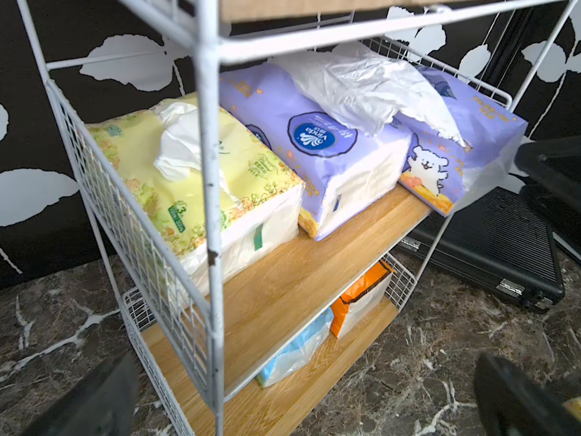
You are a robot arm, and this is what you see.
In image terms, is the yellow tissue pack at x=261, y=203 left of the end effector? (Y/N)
Y.
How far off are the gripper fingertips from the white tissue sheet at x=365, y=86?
17.4 centimetres.
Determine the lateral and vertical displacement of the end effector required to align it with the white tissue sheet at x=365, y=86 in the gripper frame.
Right by 3.6 centimetres; up by 3.9 centimetres.
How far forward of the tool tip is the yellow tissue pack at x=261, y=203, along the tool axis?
10.5 centimetres.
